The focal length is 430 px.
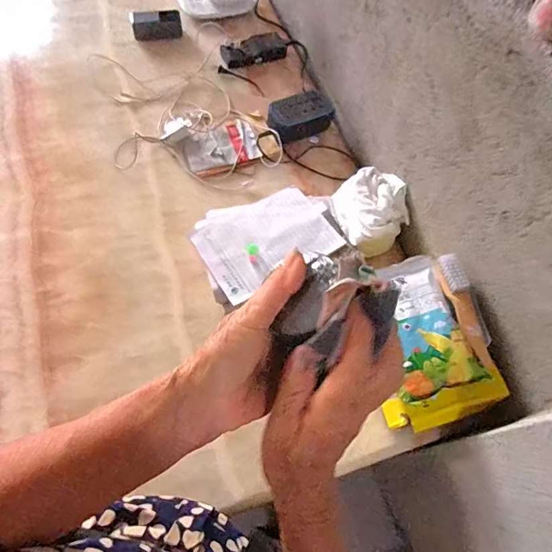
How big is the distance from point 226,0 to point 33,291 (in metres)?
0.976

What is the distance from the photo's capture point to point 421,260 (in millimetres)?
764

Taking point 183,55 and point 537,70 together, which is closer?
point 537,70

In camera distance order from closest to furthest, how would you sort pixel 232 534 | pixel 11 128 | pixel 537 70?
1. pixel 232 534
2. pixel 537 70
3. pixel 11 128

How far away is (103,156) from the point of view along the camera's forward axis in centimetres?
99.8

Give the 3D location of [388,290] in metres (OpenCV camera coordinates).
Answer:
(0.071, 0.009, 0.272)

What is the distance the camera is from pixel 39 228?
884 mm

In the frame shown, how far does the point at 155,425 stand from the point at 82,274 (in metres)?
0.662

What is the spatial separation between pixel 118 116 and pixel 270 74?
0.400 meters

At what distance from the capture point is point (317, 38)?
112.4cm

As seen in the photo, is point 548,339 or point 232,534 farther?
point 548,339

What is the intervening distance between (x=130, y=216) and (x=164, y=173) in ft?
0.425

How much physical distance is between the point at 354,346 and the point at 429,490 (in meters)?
0.914

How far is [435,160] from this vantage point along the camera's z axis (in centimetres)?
78.2

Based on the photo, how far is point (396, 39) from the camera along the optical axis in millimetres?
791

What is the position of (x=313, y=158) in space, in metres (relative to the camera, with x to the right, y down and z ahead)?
(0.089, -0.280, 1.033)

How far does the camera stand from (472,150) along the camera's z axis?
68.2cm

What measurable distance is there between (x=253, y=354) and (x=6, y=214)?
0.850 m

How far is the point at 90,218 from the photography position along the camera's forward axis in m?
0.917

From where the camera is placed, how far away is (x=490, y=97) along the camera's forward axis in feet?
2.036

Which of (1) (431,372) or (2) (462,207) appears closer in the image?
(1) (431,372)

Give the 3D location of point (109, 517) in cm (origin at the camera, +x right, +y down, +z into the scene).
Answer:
(-15.0, 21.7, 39.0)

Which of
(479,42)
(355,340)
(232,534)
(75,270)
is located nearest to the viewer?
(355,340)
